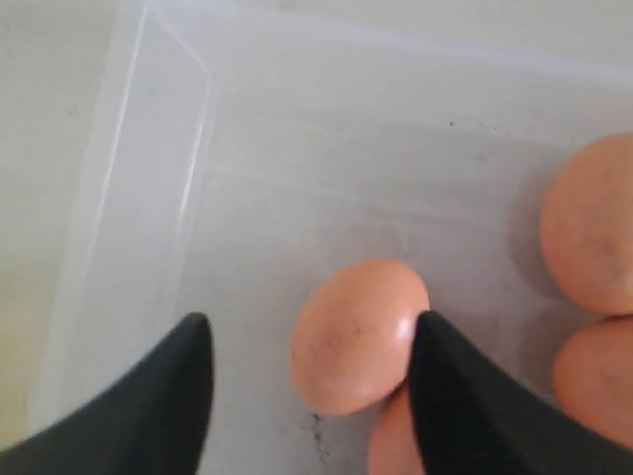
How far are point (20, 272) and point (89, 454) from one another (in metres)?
0.21

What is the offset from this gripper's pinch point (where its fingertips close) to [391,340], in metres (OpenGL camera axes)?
(0.026, -0.009, -0.041)

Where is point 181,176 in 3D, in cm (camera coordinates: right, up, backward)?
(-6.3, 2.0, -23.2)

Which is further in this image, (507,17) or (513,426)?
(507,17)

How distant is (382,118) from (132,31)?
132mm

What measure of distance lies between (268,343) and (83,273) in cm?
9.7

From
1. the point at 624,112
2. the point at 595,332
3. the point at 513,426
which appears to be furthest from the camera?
the point at 624,112

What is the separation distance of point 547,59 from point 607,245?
0.310 feet

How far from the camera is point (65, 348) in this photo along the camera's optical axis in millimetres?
235

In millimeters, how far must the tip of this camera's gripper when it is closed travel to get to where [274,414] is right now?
110

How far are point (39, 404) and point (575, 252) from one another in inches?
9.54

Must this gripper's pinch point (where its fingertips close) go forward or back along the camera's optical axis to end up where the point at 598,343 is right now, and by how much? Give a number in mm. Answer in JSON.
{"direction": "forward", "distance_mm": 39}

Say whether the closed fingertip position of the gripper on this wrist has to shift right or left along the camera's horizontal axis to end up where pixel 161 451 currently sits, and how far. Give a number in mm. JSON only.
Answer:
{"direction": "left", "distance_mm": 24}

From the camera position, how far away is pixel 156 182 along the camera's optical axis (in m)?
0.23

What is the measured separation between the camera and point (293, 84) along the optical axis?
0.742 ft

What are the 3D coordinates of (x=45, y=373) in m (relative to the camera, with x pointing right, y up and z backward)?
(-0.129, -0.074, -0.236)

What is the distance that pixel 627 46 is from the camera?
204 millimetres

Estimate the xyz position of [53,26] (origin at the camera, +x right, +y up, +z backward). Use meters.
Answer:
(-0.133, 0.098, -0.250)

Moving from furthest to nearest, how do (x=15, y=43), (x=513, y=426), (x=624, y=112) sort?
1. (x=15, y=43)
2. (x=624, y=112)
3. (x=513, y=426)

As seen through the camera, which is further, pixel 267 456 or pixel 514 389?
pixel 267 456

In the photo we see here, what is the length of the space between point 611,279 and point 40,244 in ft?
0.80

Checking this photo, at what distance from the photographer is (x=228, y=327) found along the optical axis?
0.725ft

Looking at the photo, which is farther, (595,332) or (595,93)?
(595,93)

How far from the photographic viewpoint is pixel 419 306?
0.565 feet

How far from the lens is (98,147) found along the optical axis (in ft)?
0.79

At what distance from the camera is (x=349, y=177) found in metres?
0.22

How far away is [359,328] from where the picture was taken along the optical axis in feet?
0.53
